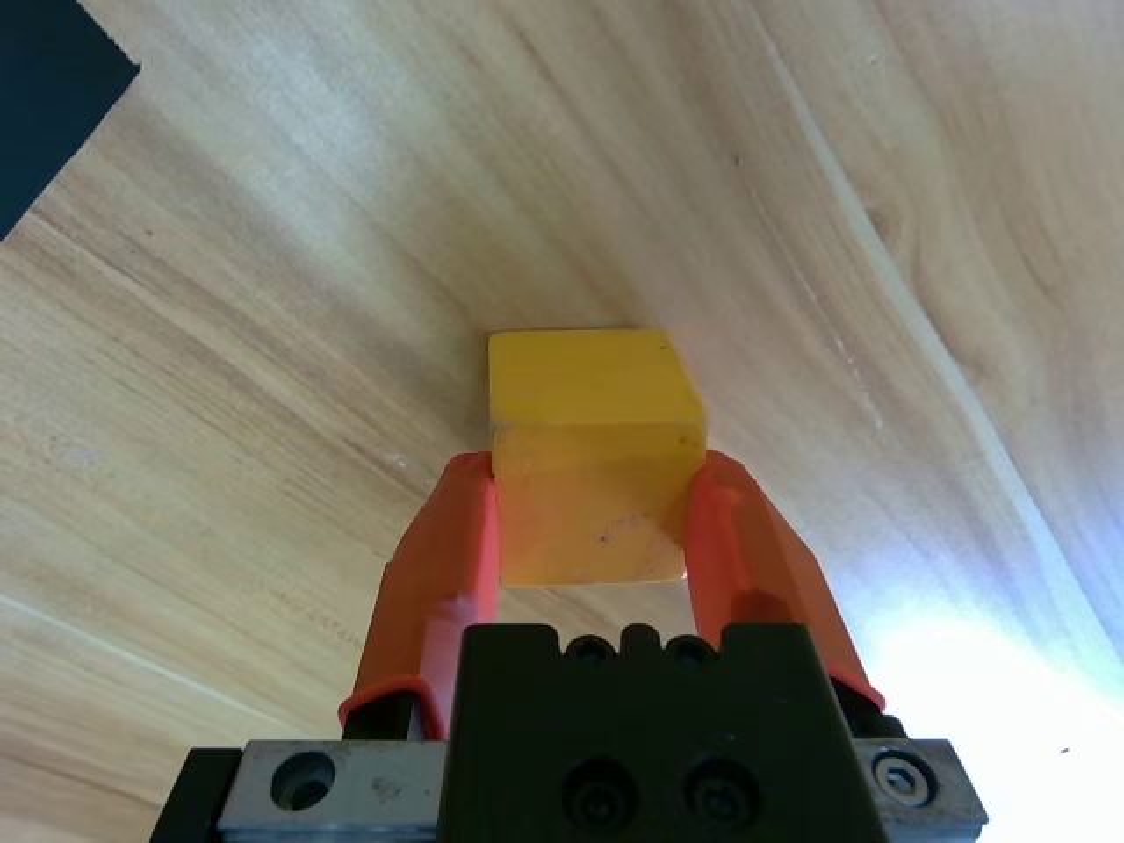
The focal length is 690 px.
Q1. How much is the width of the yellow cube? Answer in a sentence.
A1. I'd say 3.9 cm.

